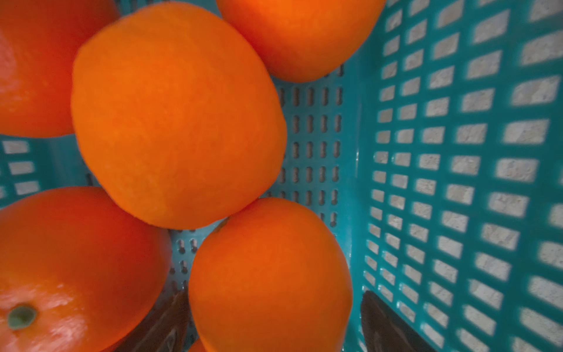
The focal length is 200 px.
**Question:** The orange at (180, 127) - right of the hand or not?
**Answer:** no

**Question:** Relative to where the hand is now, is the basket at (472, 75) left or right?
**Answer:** Right, no doubt.

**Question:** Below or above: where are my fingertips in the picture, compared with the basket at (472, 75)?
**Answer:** The fingertips appear below the basket at (472, 75) in the picture.

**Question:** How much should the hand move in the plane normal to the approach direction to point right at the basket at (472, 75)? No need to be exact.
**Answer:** The alignment correction needed for the basket at (472, 75) in the gripper frame is 72 mm to the right and 89 mm up.

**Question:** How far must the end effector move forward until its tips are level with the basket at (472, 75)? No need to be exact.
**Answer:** Approximately 20 mm.

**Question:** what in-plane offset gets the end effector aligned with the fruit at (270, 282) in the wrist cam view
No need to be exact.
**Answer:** Shift 2 mm to the left and 26 mm up.

